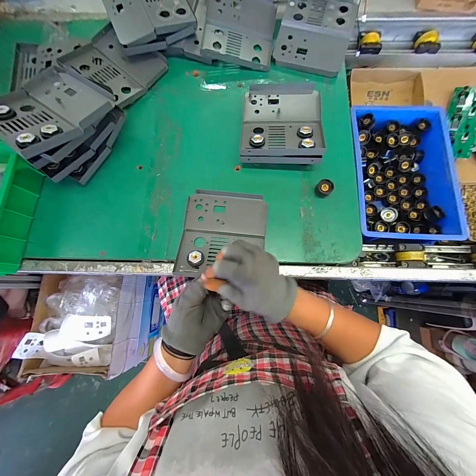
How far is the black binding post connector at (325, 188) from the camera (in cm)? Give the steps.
Endpoints: (315, 188), (334, 188)
Actual size ~ 3.8 cm
Size in the image = 334 - 315 = 19 px
Focal length ~ 220 px
Distance from the camera = focal length * actual size / size in the image = 220 * 3.8 / 19 = 44.0 cm
